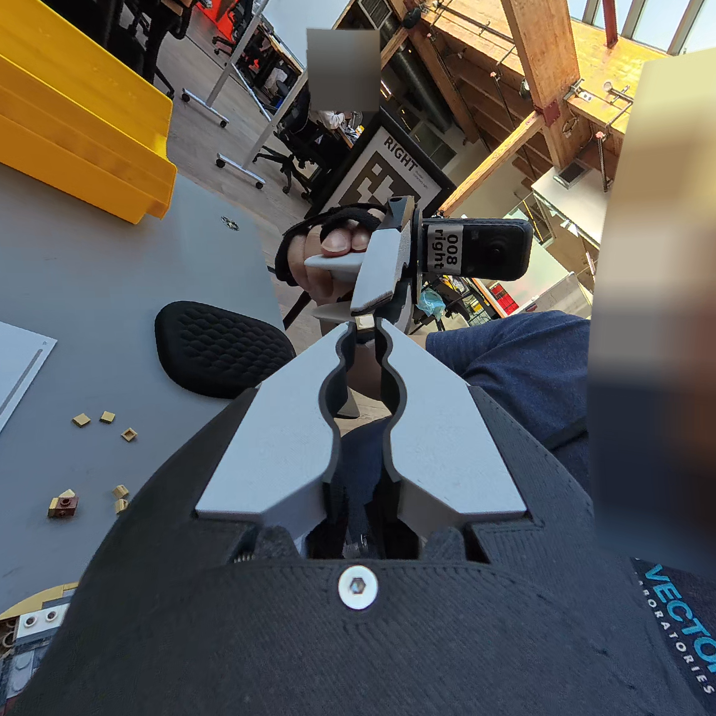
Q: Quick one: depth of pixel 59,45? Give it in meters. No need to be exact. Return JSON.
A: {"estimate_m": 0.42}
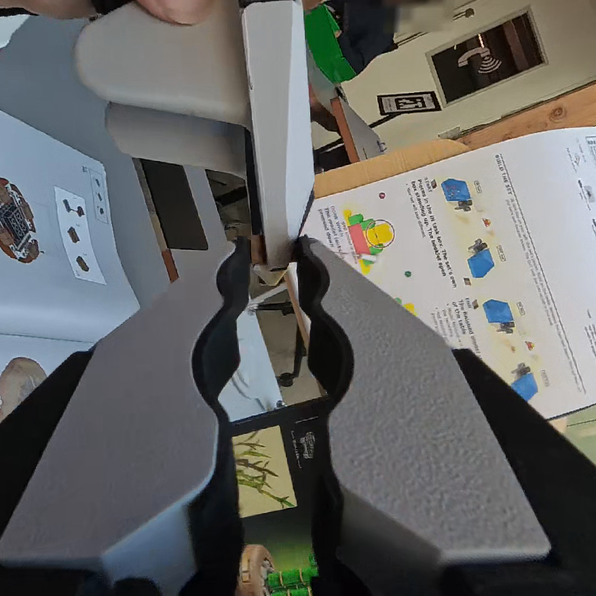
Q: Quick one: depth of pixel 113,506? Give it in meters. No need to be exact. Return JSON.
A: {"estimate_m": 0.07}
